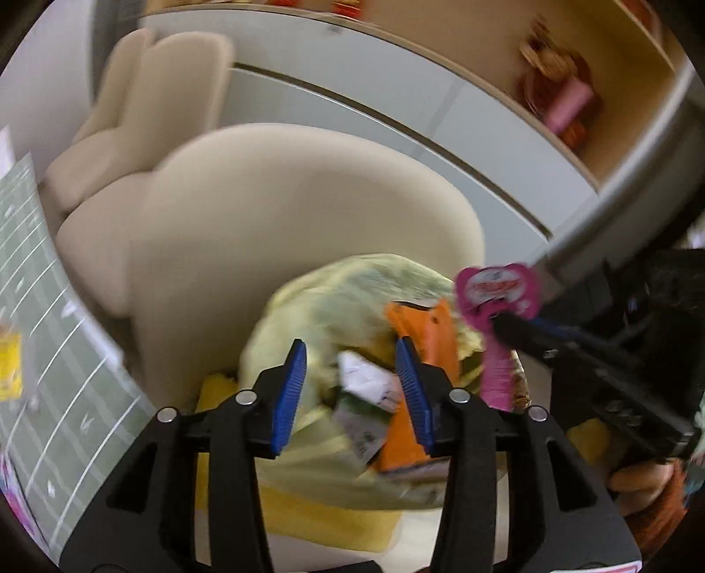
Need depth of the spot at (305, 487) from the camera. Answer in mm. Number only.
133
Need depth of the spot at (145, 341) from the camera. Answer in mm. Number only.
216
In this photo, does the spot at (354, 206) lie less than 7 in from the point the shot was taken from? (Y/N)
N
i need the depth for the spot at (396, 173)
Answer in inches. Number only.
8.6
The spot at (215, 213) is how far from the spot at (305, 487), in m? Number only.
0.204
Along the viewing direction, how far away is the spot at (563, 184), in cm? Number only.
45.5
